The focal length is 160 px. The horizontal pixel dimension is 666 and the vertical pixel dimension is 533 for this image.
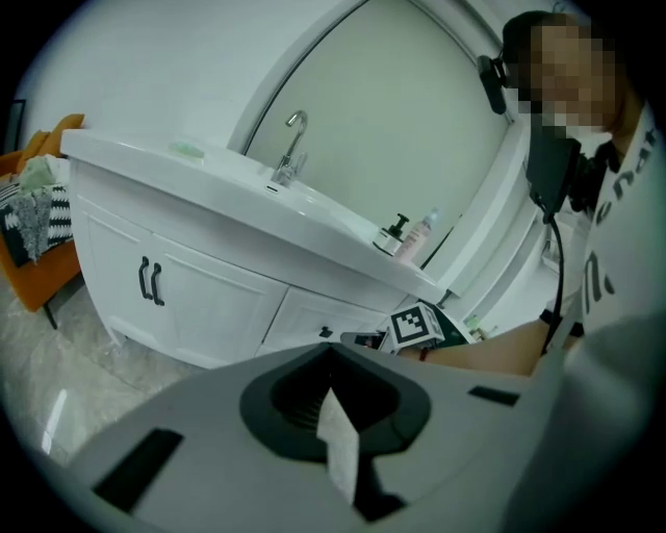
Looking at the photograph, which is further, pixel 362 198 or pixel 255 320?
pixel 362 198

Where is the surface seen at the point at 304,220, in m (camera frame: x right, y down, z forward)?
(-0.036, -0.063, 0.206)

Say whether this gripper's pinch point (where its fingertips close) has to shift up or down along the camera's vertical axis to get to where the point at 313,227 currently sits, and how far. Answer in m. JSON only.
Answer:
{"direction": "up", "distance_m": 0.108}

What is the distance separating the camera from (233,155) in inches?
18.78

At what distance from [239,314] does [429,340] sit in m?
0.376

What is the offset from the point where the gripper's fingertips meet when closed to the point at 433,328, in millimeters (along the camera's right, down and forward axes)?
(149, 42, 97)

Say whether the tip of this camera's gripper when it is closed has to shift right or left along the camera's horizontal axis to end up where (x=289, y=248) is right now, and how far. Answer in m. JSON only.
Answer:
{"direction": "left", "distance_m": 0.077}

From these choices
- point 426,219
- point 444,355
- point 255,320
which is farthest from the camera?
point 426,219

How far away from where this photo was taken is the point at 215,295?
0.281m

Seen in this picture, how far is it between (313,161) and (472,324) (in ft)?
9.491

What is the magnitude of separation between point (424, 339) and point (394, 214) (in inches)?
36.20

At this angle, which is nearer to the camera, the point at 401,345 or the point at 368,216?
the point at 401,345

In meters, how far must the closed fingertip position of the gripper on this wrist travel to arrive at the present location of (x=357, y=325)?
0.324

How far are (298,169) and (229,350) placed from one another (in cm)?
62.3

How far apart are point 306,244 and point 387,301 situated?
26.7 cm

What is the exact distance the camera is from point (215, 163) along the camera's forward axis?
1.296 ft

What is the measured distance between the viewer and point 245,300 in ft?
0.985

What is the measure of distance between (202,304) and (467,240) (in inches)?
61.27

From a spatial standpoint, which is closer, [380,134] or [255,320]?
[255,320]

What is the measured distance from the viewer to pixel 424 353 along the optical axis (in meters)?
0.212

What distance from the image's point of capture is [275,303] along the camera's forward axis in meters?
0.319

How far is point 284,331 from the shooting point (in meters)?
0.369

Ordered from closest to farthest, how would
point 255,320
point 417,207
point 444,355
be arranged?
point 444,355
point 255,320
point 417,207

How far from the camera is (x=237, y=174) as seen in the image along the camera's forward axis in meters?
0.438

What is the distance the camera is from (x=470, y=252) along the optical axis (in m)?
1.045

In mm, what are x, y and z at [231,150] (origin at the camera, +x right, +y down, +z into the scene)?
(-426, -497, 514)

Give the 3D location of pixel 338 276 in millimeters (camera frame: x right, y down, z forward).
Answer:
(15, 20, 309)
